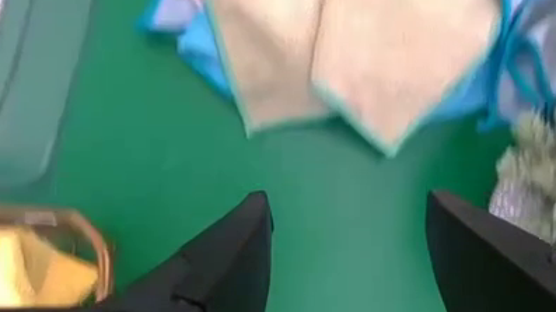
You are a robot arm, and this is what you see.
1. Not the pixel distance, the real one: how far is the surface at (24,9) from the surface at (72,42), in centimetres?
It comes to 3.9 centimetres.
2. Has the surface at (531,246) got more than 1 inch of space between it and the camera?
Yes.
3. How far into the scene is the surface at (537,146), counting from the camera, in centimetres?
Depth: 24.6 centimetres.
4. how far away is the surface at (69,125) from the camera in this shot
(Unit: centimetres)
The camera is 30.7 centimetres from the surface at (69,125).
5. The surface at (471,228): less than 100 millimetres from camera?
Yes.
